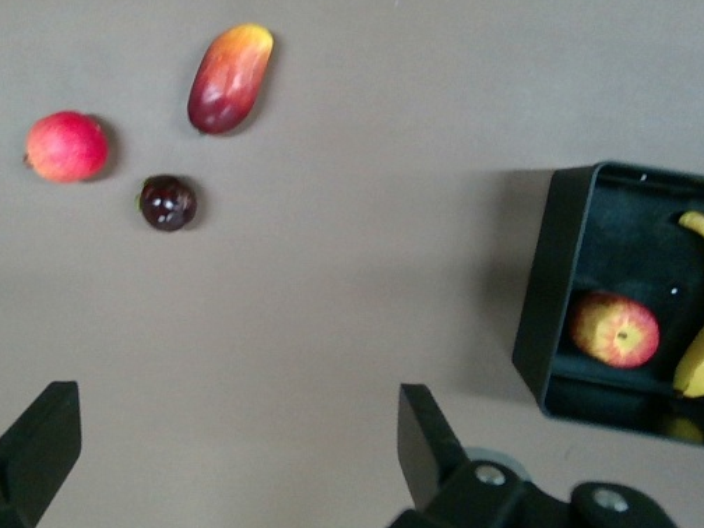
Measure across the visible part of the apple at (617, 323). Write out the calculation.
True span ≈ 6.6 cm
Edge pixels: (599, 360), (630, 299)
Span in pixels = √((630 − 599)² + (360 − 299)²) = 68 px
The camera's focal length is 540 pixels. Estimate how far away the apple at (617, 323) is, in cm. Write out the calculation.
Distance from the camera = focal length × true span / span in pixels = 540 × 6.6 / 68 = 52.4 cm
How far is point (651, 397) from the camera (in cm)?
57.5
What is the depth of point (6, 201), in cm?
62.0
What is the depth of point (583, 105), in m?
0.560
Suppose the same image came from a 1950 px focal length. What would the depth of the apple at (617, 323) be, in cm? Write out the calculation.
Distance from the camera = focal length × true span / span in pixels = 1950 × 6.6 / 68 = 189.3 cm
